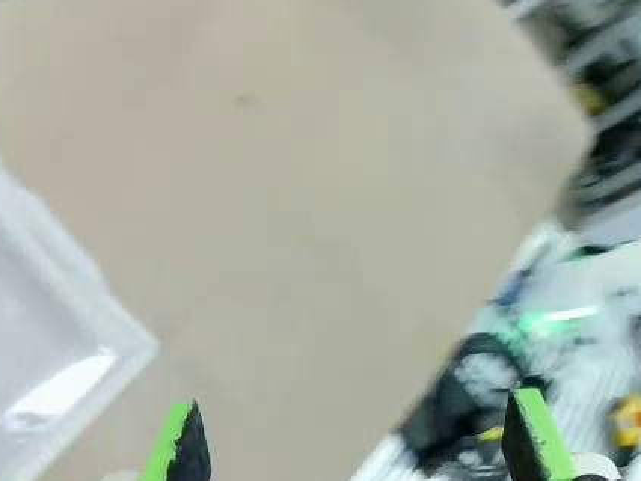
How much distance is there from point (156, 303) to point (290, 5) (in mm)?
399

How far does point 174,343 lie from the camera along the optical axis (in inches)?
17.45

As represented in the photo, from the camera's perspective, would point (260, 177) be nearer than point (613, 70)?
Yes

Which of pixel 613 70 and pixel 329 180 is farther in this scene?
pixel 613 70

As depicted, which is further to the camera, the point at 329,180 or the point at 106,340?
the point at 329,180

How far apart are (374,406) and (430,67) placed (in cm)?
45.8

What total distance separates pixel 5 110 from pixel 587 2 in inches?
114.79

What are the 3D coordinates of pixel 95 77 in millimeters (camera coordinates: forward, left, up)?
(481, 217, 156)

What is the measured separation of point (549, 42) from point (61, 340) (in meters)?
2.75

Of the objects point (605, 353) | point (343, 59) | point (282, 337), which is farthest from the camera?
point (605, 353)

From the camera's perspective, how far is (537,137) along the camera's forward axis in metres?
0.79

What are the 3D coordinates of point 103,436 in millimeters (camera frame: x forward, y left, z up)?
(389, 172, -154)

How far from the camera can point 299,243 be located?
0.53 meters

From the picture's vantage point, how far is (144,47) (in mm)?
516

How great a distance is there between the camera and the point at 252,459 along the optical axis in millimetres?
441

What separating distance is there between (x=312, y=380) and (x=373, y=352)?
0.245ft

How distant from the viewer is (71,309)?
16.08 inches

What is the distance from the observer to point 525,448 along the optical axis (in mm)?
124

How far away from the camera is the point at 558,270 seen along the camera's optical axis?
0.90 metres

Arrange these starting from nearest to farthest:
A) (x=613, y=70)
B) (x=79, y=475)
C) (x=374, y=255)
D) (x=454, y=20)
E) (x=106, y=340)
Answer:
1. (x=79, y=475)
2. (x=106, y=340)
3. (x=374, y=255)
4. (x=454, y=20)
5. (x=613, y=70)

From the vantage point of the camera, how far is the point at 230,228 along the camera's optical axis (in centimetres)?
50.1

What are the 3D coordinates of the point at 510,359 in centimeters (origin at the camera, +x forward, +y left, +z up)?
(81.8, -30.1, -18.9)

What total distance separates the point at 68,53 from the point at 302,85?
0.841 ft
